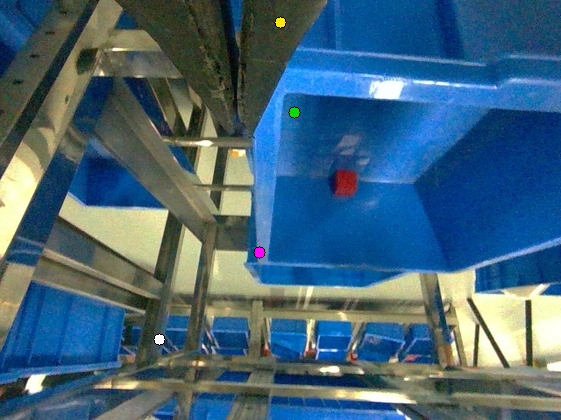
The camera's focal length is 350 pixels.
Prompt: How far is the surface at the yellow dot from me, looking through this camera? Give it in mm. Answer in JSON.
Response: {"result_mm": 62}

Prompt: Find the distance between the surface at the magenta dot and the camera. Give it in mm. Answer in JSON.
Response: {"result_mm": 542}

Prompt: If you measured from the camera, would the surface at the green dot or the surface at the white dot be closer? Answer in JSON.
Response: {"result": "surface at the green dot"}

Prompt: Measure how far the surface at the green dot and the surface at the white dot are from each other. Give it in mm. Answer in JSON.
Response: {"result_mm": 701}

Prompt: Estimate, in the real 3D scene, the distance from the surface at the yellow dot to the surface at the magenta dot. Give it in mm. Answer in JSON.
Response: {"result_mm": 493}

